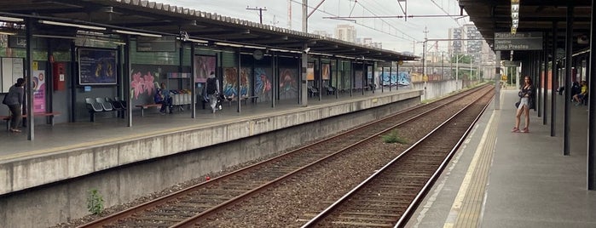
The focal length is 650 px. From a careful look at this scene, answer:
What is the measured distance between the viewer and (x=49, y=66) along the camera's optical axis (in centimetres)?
1512

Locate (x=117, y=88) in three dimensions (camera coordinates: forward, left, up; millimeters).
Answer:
(18281, 5048, 726)

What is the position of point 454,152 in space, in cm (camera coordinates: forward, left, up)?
(1700, -407, -101)

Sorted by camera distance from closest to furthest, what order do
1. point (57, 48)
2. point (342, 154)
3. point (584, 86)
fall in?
point (57, 48) → point (342, 154) → point (584, 86)

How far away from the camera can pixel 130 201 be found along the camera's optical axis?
1218 centimetres

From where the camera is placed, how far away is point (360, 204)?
11117 millimetres

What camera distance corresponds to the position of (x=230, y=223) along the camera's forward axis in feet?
32.4

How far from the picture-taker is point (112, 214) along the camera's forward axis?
10117mm

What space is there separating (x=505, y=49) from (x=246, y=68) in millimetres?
10994

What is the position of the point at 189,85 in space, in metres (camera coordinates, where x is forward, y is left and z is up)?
(22.86, 3.78, 1.00)

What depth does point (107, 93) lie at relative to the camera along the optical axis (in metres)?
17.9

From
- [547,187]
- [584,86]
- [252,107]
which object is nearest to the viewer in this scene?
[547,187]

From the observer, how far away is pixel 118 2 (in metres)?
11.6

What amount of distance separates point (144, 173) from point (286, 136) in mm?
9004

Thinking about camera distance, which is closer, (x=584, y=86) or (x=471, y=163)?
(x=471, y=163)

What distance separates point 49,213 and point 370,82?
4435cm

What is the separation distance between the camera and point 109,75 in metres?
17.6

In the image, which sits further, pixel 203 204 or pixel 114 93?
pixel 114 93

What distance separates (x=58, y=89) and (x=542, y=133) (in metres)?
13.2

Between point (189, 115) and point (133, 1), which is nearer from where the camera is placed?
point (133, 1)

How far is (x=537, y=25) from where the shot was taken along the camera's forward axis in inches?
821

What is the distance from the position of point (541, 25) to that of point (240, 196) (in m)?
13.6

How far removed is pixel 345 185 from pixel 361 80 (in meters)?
36.0
